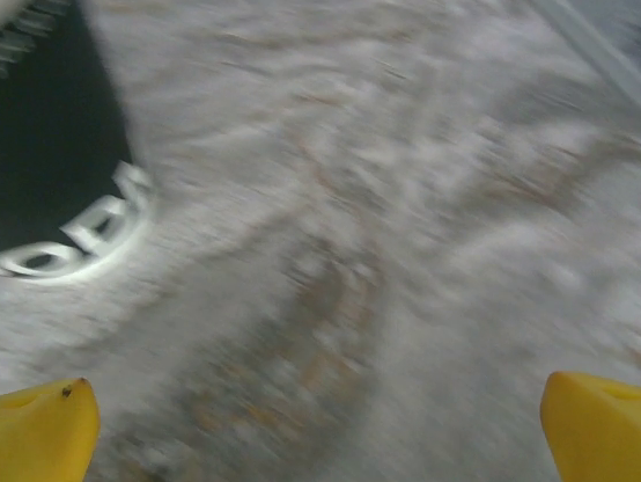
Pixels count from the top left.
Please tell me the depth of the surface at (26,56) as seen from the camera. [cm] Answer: In this image, the depth of the surface at (26,56) is roughly 8.7 cm.
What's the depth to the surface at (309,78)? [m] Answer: The z-distance from the camera to the surface at (309,78) is 0.200 m.
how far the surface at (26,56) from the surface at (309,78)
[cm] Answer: The distance separating the surface at (26,56) and the surface at (309,78) is roughly 13.0 cm.
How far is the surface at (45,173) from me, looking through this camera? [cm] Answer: The surface at (45,173) appears at a camera distance of 10.9 cm.
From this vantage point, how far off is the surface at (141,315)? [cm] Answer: The range from the camera to the surface at (141,315) is 14.9 cm.
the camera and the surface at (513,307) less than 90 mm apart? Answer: No.
